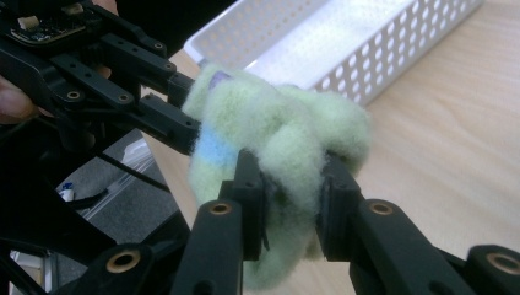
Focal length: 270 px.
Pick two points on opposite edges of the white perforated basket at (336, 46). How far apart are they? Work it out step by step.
True size ≈ 26.2 cm
Edges: (187, 52), (424, 52)
Apparent size = 424 − 187 = 237 px
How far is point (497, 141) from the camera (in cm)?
20.5
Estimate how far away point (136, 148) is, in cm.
150.0
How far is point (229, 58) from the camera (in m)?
0.374
